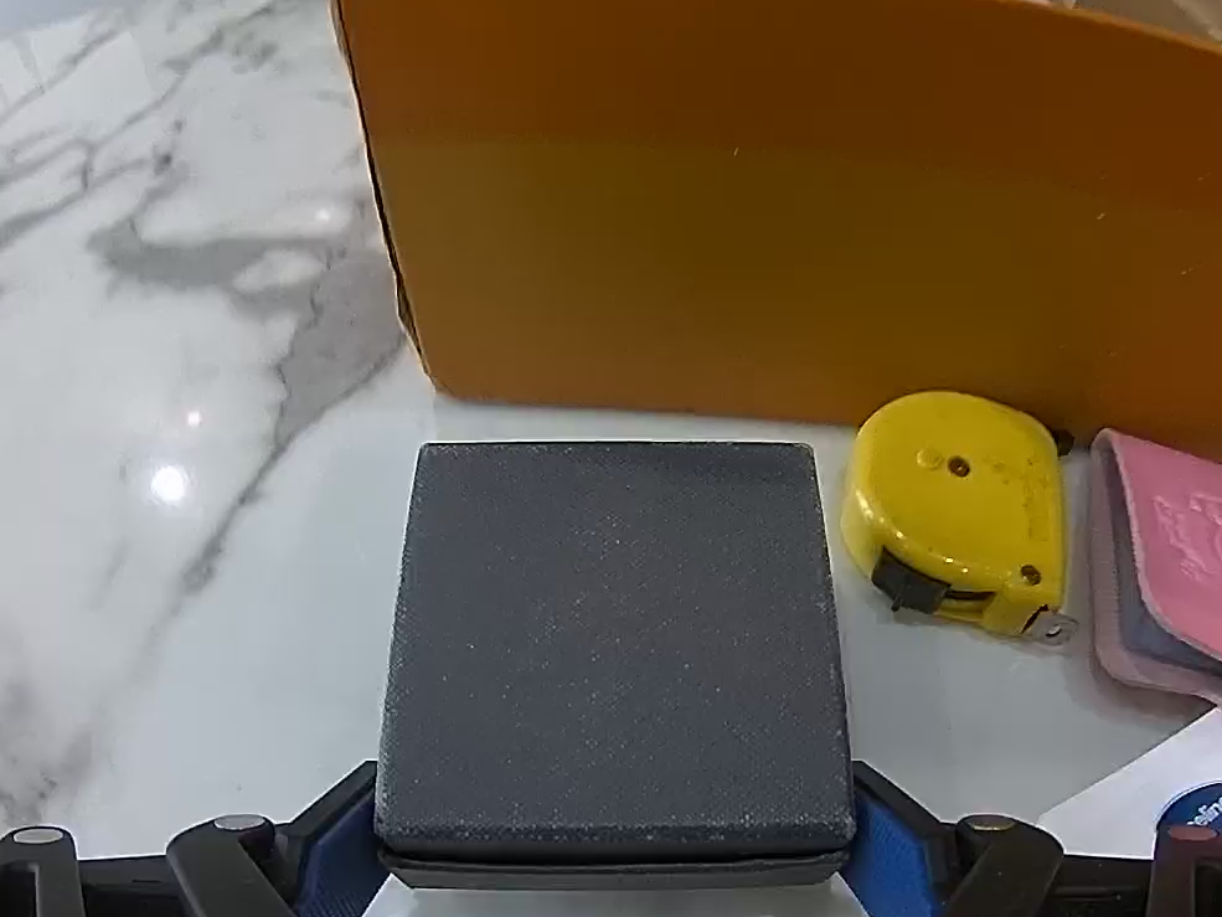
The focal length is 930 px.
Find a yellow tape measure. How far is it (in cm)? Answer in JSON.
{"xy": [958, 508], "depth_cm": 18.6}
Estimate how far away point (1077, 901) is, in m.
0.09
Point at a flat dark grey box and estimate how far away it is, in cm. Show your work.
Position in the image: (617, 650)
Endpoints: (388, 665), (841, 665)
Span in pixels = 841 - 388 = 453 px
True span ≈ 6.4 cm
Distance from the camera = focal length * true span / span in pixels = 930 * 6.4 / 453 = 13.1 cm
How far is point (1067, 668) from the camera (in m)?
0.19
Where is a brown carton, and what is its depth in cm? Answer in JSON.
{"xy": [1212, 11], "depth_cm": 16.0}
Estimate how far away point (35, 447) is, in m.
0.23
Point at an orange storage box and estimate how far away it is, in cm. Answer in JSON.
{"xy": [927, 228], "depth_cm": 16.6}
